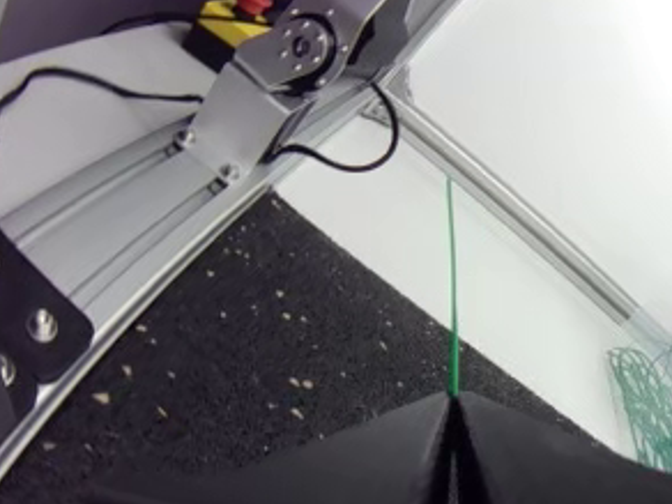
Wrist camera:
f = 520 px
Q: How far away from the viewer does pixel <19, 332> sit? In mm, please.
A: 181 millimeters
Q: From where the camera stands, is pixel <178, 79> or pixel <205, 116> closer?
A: pixel <205, 116>
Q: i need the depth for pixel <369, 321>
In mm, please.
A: 372 millimeters
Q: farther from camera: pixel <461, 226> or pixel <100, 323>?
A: pixel <461, 226>
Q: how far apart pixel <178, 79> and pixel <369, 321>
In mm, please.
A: 299 millimeters
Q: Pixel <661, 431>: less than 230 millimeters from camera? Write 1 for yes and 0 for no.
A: 0
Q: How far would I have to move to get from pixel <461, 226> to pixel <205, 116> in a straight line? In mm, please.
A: 371 millimeters
